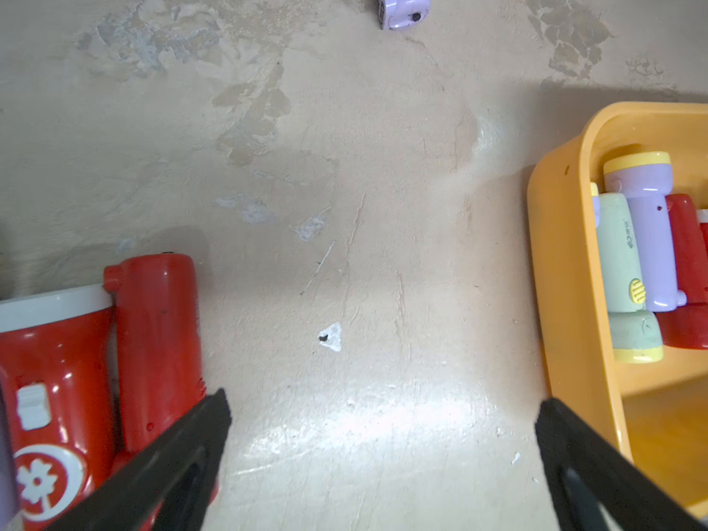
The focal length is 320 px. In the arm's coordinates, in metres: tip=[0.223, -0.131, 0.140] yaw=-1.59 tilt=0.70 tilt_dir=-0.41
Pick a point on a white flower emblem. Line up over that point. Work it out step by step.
White flower emblem: pixel (39, 481)
Going straight down, the gripper lands at: (329, 348)
Offset right in the image ≈ -0.129 m
Offset up in the image ≈ -0.041 m
Image right, in the arm's axes = (cos(yaw), sin(yaw)) = (cos(-1.59), sin(-1.59)) = (-0.019, -1.000)
Image up, in the arm's axes = (-sin(yaw), cos(yaw)) = (1.000, -0.019)
Move = offset right × image right + offset up × image up = -0.129 × (-0.019, -1.000) + (-0.041) × (1.000, -0.019) = (-0.039, 0.130) m
New position = tip + move = (0.223, -0.131) + (-0.039, 0.130) = (0.184, -0.001) m
Length of the move = √((-0.039)² + 0.130²) = 0.136 m
Lined up to begin with (within 0.02 m)? 0.136 ≥ 0.02, so no
